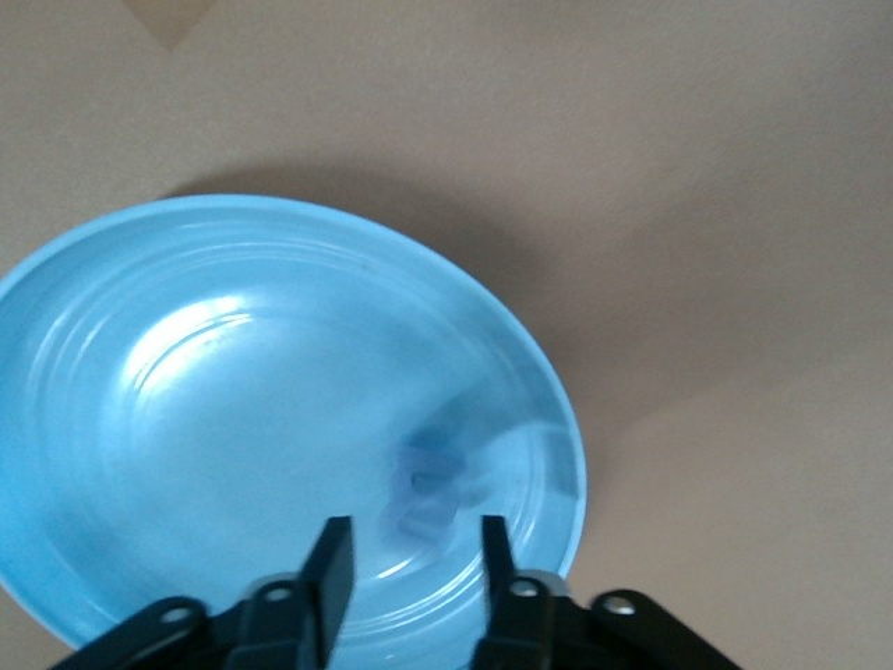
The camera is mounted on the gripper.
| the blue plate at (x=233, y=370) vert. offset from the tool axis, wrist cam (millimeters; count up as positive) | +52 |
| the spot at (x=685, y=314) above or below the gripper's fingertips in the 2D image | above |
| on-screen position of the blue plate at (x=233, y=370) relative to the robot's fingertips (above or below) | above |
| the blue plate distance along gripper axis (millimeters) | 13 |
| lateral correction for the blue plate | left |
